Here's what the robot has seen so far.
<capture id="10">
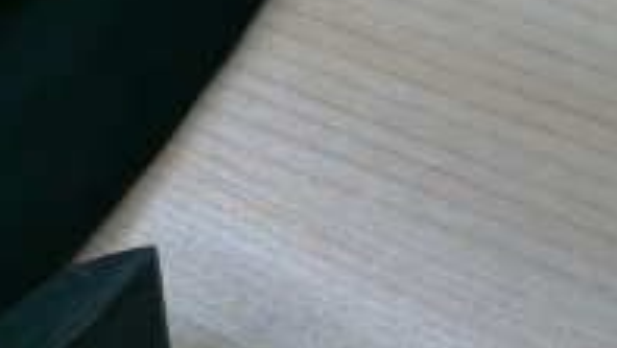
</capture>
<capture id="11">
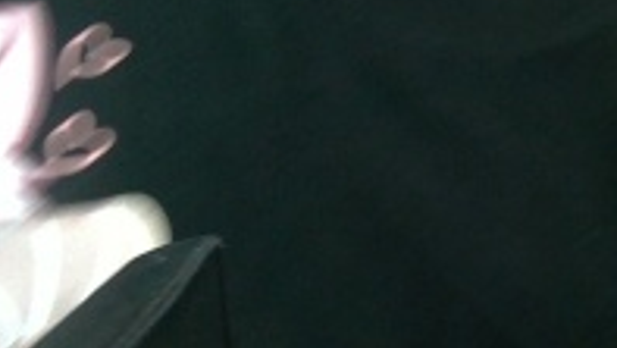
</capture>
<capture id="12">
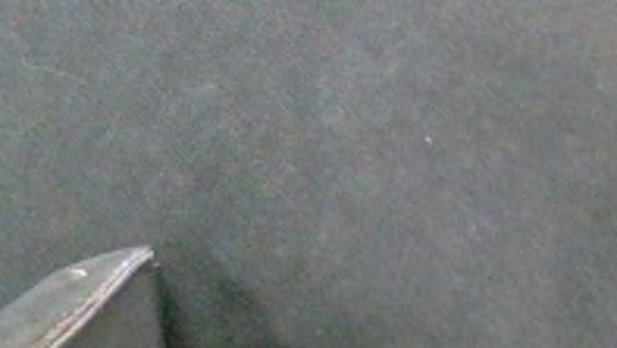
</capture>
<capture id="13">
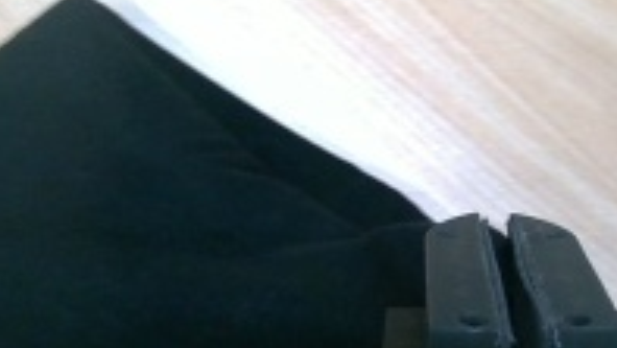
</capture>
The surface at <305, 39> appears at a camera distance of 0.217 m.
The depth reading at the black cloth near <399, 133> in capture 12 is 0.100 m.
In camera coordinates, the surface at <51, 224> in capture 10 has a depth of 0.115 m.
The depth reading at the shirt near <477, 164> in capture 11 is 0.144 m.
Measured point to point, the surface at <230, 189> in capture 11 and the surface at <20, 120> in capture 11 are 0.053 m apart.
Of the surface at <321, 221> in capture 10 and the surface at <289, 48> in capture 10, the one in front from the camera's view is the surface at <321, 221> in capture 10.
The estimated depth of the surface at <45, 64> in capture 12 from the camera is 0.125 m.
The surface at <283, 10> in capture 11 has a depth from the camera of 0.172 m.
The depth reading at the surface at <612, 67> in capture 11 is 0.150 m.
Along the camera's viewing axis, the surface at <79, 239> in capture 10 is 0.116 m out.
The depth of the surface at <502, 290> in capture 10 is 0.099 m.
